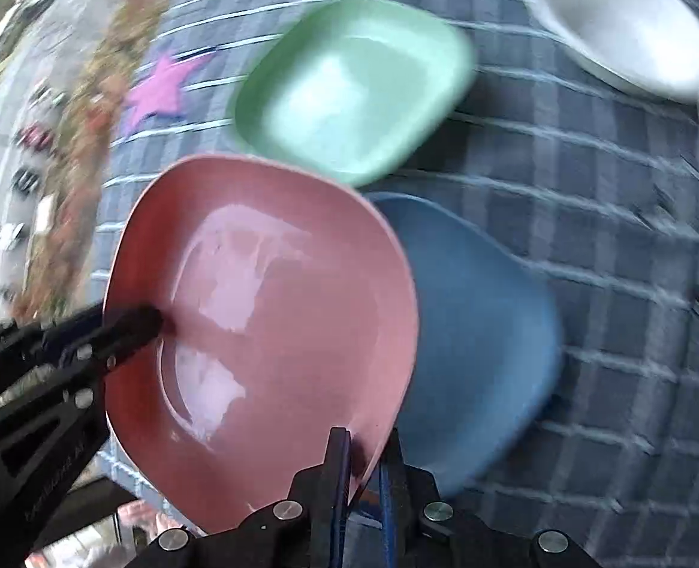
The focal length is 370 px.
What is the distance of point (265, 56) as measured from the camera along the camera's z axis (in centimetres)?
27.0

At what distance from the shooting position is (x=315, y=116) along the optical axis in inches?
10.24

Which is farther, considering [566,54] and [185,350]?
[566,54]

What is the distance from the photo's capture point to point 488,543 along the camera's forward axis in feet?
0.188

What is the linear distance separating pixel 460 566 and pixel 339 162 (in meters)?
0.243

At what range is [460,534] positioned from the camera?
62 millimetres

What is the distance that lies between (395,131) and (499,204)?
0.281 ft

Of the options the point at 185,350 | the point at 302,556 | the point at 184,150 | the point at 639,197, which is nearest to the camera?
the point at 302,556

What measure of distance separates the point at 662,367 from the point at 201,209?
280 millimetres

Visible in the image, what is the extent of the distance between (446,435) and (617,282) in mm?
147

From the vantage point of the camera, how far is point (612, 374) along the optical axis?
0.184 m

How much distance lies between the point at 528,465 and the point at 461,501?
4.9 centimetres

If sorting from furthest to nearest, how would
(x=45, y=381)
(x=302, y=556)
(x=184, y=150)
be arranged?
(x=184, y=150)
(x=45, y=381)
(x=302, y=556)

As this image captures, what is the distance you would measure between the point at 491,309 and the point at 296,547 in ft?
0.587

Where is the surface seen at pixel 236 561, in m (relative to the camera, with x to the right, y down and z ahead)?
(-0.023, 0.053, 0.055)

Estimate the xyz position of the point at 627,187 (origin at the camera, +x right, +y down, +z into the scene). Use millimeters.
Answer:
(180, -73, 189)

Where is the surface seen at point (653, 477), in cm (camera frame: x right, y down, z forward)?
(20.9, 12.1, 16.2)

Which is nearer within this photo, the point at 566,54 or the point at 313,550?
the point at 313,550

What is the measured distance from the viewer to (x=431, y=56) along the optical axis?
0.783ft

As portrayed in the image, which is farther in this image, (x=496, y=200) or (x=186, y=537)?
(x=496, y=200)

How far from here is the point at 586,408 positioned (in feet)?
0.612

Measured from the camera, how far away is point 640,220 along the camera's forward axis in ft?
0.607

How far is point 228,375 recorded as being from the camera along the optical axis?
146mm
